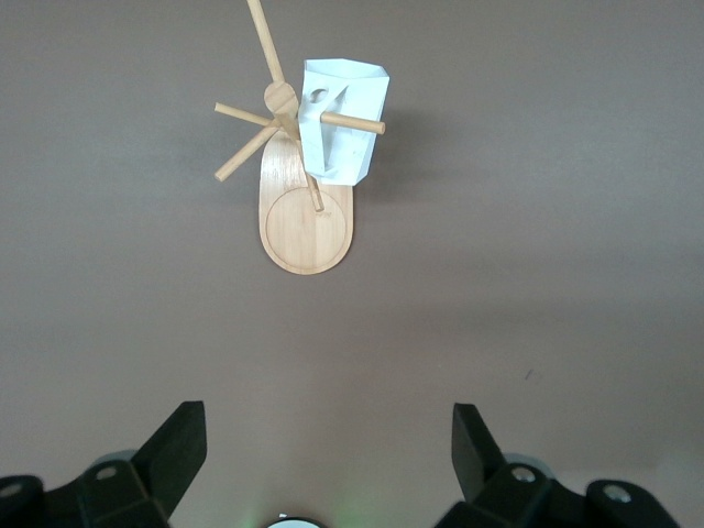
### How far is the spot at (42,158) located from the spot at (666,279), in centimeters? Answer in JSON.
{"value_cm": 96.2}

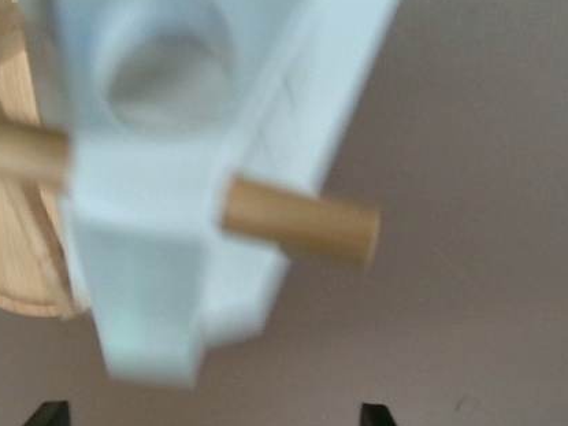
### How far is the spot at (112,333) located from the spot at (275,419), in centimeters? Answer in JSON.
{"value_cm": 40.1}

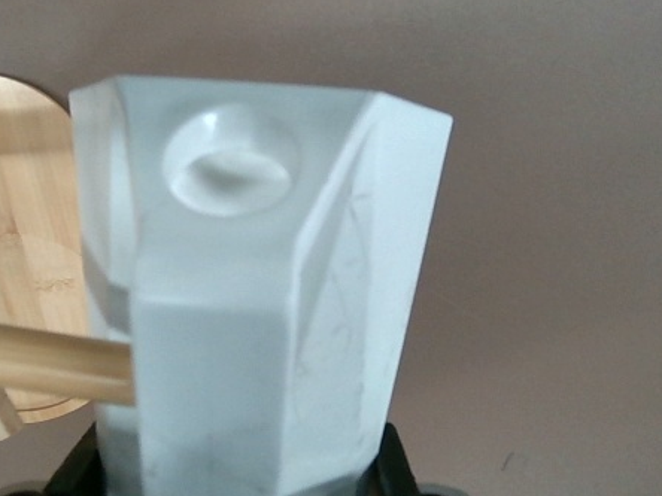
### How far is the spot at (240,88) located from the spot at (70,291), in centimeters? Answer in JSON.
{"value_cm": 29.2}

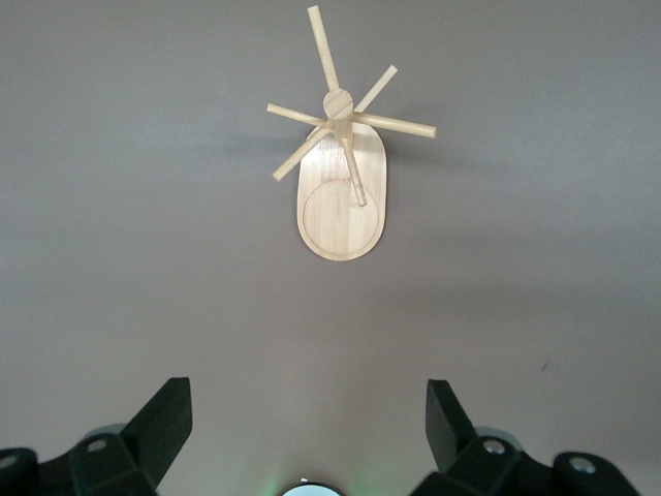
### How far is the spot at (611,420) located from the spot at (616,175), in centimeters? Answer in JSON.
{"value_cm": 41.3}

